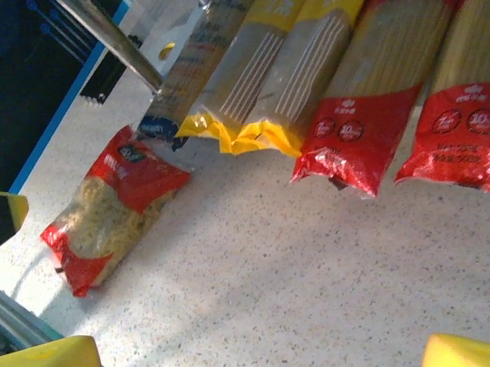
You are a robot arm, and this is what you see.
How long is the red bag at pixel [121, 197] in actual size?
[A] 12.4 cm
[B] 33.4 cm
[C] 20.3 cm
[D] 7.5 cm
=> C
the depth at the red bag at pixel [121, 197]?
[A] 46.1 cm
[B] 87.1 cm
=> A
